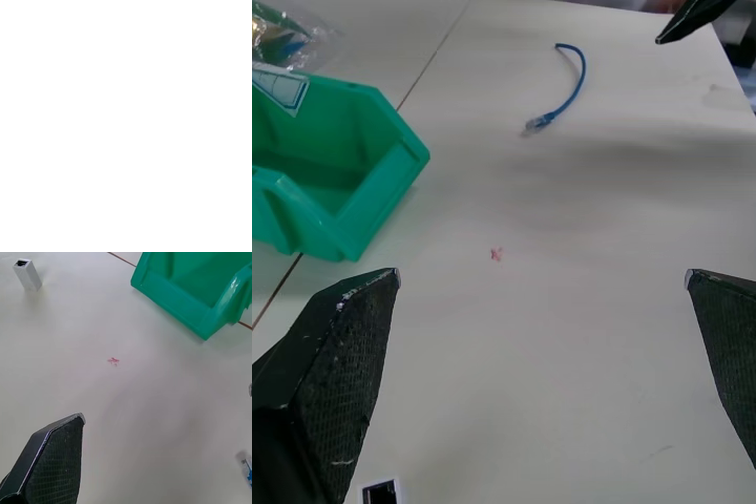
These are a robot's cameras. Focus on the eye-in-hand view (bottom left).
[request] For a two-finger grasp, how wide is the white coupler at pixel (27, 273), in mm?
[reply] It measures about 24 millimeters.
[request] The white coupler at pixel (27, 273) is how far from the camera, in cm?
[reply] The depth is 30.5 centimeters.
